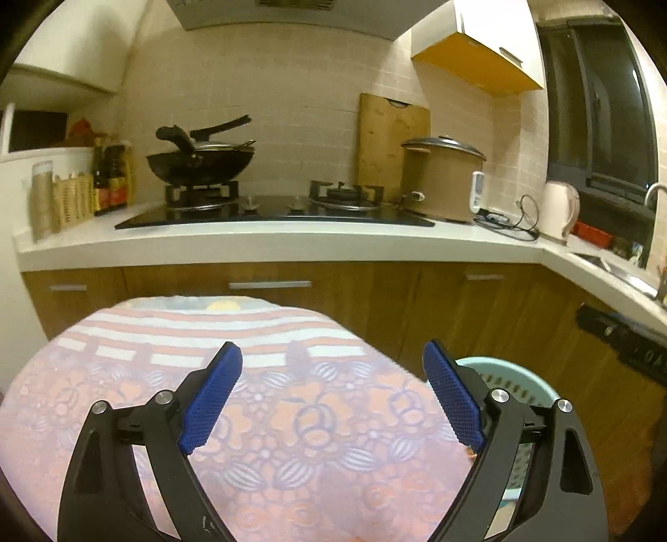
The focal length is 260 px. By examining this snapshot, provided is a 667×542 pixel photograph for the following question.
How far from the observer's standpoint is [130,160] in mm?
690

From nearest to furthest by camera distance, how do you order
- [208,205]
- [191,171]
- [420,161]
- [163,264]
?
1. [163,264]
2. [191,171]
3. [208,205]
4. [420,161]

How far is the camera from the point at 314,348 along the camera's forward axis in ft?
0.99

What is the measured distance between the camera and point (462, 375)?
0.254ft

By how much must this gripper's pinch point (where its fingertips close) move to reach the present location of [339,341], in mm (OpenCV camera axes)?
(9, 50, 193)

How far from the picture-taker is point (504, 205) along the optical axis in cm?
102.8

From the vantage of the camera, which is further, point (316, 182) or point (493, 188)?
point (493, 188)

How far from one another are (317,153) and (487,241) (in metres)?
0.69

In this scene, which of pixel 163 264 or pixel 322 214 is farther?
pixel 322 214

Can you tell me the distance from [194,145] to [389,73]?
85.3cm

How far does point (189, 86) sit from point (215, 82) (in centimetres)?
10.5

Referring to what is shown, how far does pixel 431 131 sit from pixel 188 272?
3.537 feet

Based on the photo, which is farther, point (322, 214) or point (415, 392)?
point (322, 214)

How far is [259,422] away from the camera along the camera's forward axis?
0.678 ft

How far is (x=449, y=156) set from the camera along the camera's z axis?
59.2 centimetres

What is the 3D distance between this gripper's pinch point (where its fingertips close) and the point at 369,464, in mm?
136

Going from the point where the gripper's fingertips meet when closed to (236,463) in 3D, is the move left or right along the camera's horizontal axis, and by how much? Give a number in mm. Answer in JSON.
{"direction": "left", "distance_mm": 81}

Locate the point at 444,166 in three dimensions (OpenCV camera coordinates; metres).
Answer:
(0.303, -0.297, 0.608)

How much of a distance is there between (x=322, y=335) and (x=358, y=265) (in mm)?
183

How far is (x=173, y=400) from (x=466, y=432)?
0.09 meters

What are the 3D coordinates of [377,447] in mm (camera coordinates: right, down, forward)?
(40, 154, 190)

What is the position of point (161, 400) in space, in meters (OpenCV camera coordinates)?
(-0.055, 0.040, 0.062)

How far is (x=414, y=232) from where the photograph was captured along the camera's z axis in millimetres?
487

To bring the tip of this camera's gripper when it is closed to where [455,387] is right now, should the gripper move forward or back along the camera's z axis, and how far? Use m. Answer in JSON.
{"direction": "back", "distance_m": 0.055}

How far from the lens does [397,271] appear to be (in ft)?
1.63

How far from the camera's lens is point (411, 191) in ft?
2.29

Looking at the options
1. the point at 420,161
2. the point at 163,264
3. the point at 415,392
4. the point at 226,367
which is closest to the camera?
the point at 226,367
